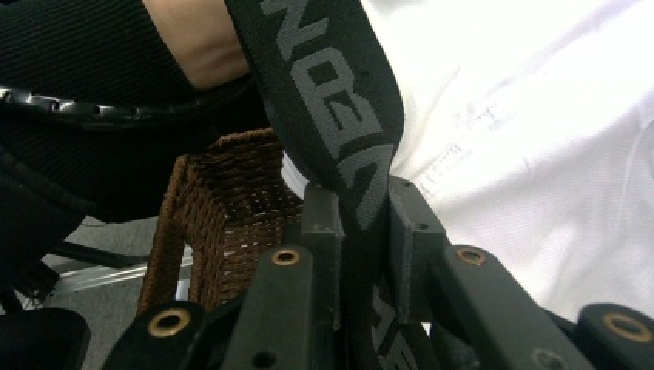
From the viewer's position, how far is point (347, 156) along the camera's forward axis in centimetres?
8.0

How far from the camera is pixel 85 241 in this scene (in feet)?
4.342

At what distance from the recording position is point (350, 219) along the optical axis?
0.263ft

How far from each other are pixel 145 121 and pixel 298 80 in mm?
101

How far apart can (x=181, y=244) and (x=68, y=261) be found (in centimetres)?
133.3

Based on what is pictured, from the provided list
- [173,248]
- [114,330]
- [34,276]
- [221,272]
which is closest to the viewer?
[173,248]

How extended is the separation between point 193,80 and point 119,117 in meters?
0.035

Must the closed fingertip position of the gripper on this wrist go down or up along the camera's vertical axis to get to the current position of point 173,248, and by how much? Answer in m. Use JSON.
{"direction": "down", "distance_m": 0.040}

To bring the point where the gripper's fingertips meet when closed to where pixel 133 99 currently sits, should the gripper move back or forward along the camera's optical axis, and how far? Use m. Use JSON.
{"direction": "forward", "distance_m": 0.032}

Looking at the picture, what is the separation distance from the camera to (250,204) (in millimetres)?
368

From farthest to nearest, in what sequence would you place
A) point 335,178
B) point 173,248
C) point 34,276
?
point 34,276
point 173,248
point 335,178

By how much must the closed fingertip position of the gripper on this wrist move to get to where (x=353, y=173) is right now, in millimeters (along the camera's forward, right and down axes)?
(-32, -2, -9)

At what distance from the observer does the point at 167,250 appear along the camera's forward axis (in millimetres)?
231

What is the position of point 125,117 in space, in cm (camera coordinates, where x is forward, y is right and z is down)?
(14.3, -8.6, -2.9)

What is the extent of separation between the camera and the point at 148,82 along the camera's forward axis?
14.4 cm

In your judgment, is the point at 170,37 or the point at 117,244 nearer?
the point at 170,37

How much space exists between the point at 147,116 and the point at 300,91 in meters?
0.101

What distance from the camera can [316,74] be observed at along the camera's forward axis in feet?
0.258

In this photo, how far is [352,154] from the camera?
0.080 meters

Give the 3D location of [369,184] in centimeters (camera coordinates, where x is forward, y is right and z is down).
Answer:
(8.1, 1.0, 0.0)

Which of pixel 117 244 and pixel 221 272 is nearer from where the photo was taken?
pixel 221 272

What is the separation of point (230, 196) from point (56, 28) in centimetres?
24.2

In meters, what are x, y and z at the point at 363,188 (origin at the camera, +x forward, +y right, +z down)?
(0.081, 0.009, 0.001)

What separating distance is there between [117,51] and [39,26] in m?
0.026

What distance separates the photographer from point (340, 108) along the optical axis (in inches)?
3.13

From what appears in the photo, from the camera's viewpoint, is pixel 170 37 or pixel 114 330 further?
pixel 114 330

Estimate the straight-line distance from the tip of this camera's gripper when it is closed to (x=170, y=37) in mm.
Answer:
103
